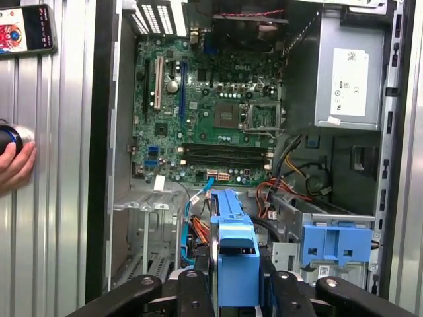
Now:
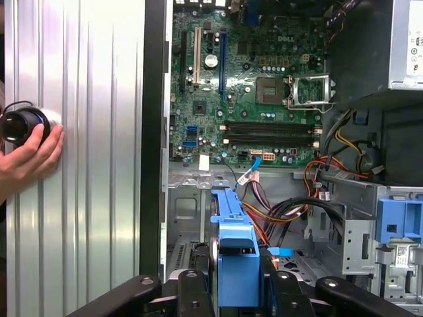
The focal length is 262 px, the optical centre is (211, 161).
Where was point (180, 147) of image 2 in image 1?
[141, 166]
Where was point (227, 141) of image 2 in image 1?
[184, 162]
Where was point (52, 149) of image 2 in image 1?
[23, 164]
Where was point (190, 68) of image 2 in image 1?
[152, 93]
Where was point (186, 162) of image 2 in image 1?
[147, 180]
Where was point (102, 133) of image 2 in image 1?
[71, 150]
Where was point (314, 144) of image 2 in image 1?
[265, 166]
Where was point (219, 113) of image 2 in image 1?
[179, 135]
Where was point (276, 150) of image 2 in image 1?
[231, 170]
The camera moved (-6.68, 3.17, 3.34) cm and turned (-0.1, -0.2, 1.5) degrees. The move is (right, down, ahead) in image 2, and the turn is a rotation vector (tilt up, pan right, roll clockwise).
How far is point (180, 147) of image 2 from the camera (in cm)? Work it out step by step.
Match in image 1: (141, 166)
Lens distortion: small
With the camera's turn undone = (141, 166) rotated by (0.1, 0.2, -1.5) degrees = (142, 167)
Parallax in x = 142 - 180 = -38 px
Pixels from centre = 142 - 211 = -69 px
Depth = (focal length * move right - pixels from centre * move ahead) / parallax = (262 * (-6.68) - (-69) * 3.34) / (-38) = (-1750.16 - (-230.46)) / (-38) = -1519.7 / (-38) = 40.0 cm
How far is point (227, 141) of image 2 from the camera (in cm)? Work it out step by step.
Match in image 1: (184, 162)
Lens distortion: small
With the camera's turn undone = (184, 162) rotated by (0.1, 0.2, -1.5) degrees = (185, 162)
Parallax in x = 185 - 227 = -42 px
Pixels from centre = 185 - 211 = -26 px
Depth = (focal length * move right - pixels from centre * move ahead) / parallax = (262 * (-6.68) - (-26) * 3.34) / (-42) = (-1750.16 - (-86.84)) / (-42) = -1663.32 / (-42) = 39.6 cm
